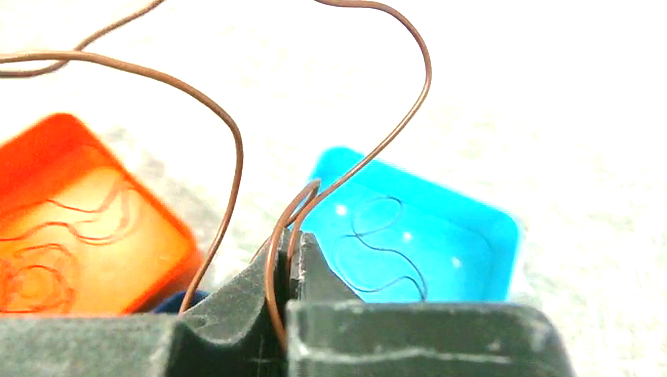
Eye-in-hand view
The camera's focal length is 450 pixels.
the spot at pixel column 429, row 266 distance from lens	41.1 cm.
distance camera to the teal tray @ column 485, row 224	41.3 cm.
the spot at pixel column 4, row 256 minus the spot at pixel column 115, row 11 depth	-14.4 cm.
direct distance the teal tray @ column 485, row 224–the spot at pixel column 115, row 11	47.3 cm.
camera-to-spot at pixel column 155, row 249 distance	38.5 cm.
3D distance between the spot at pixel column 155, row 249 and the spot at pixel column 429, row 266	24.6 cm.
